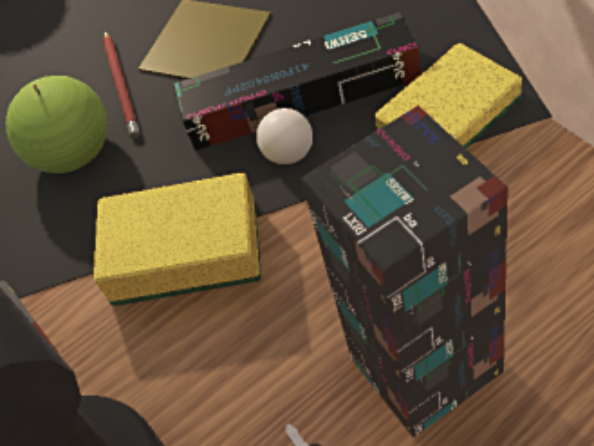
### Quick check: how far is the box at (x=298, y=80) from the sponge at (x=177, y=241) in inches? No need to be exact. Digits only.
6

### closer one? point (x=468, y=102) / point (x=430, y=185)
point (x=430, y=185)

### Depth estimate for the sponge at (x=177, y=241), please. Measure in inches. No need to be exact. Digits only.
25

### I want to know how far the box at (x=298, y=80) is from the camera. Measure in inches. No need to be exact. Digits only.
27

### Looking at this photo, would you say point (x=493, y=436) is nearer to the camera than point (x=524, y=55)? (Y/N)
Y

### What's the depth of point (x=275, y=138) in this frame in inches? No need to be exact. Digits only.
26

